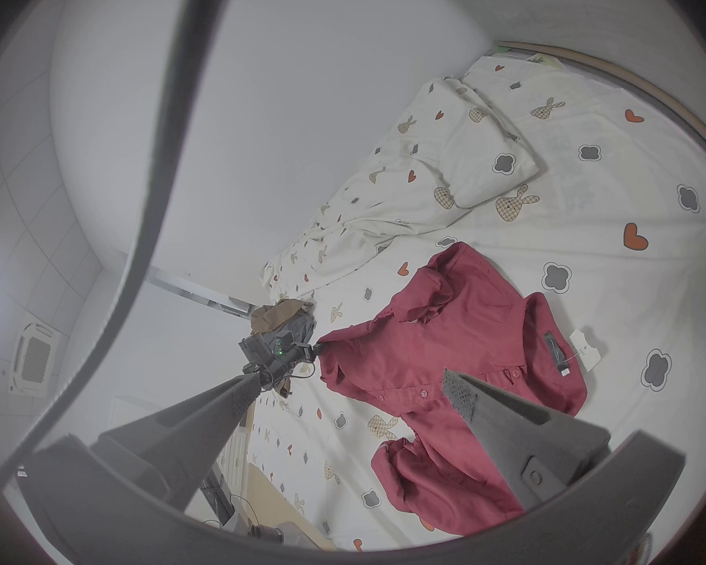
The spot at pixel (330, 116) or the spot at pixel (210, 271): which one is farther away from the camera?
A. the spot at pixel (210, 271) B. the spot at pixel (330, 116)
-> A
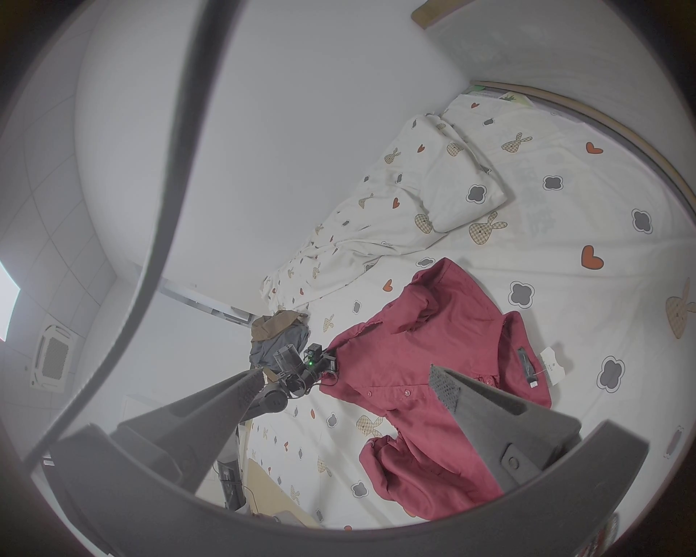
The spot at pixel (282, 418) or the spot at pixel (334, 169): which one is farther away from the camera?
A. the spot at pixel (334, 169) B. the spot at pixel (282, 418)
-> A
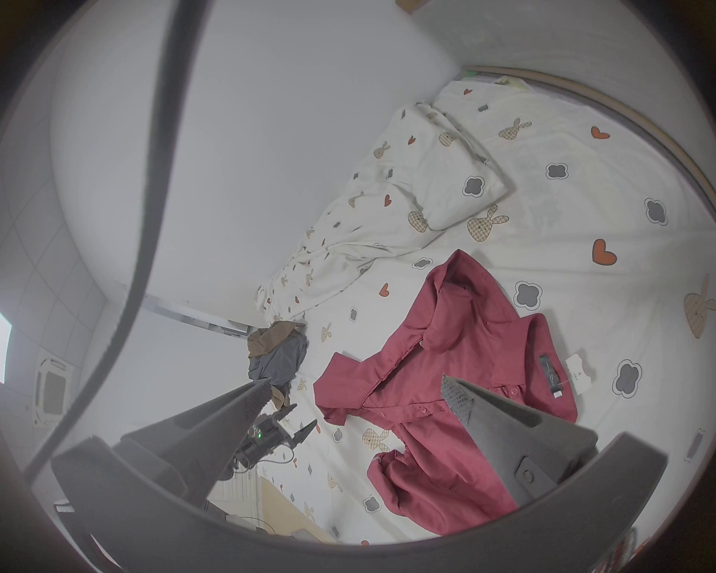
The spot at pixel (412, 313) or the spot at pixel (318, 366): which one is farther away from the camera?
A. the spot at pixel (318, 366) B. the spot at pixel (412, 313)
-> A
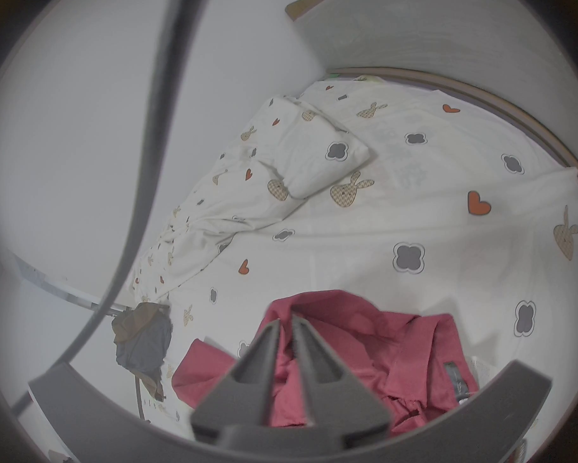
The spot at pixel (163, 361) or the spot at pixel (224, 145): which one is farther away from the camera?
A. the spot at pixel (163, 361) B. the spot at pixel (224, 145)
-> B
